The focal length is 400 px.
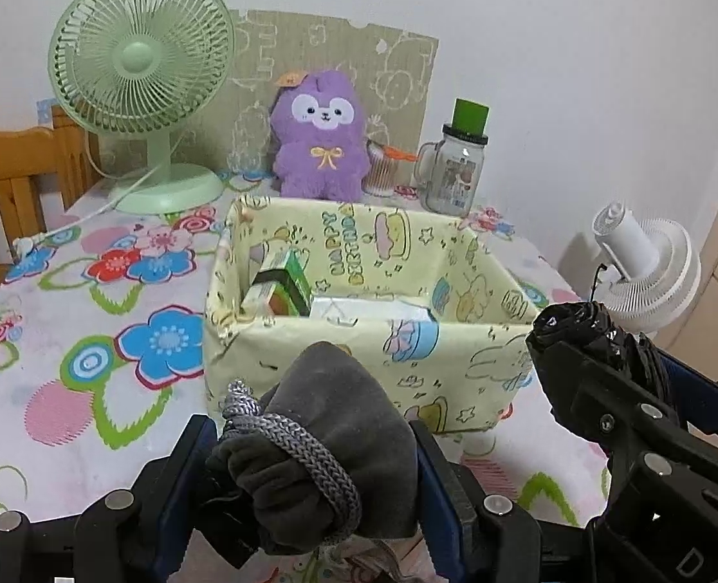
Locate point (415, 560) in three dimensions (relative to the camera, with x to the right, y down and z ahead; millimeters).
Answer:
(36, 143, 176)

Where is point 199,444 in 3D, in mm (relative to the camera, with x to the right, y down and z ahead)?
(-40, 39, 89)

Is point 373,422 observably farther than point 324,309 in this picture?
No

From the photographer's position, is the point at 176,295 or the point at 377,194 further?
the point at 377,194

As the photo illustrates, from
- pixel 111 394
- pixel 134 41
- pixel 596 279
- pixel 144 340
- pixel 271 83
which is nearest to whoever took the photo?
pixel 111 394

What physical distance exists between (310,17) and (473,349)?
0.570 metres

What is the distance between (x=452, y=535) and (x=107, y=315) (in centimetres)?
32.6

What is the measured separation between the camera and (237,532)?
79 mm

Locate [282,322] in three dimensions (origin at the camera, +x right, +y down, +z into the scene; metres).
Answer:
(-0.034, 0.014, 0.174)

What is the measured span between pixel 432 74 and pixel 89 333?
633 mm

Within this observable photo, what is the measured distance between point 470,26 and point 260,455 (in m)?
0.725

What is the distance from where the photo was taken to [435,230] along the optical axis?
333 mm

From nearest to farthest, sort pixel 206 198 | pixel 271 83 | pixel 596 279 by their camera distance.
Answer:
pixel 206 198 → pixel 271 83 → pixel 596 279

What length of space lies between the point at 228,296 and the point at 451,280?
0.193 m

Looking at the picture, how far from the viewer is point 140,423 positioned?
21.6cm

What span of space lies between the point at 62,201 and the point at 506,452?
72.8cm

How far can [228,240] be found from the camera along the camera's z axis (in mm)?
232

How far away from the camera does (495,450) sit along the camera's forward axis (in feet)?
0.838

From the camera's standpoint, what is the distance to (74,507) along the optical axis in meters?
0.156

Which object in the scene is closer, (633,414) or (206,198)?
(633,414)

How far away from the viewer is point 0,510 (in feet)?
0.430

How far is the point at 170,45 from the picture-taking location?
32.5 cm

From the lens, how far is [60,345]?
0.249m
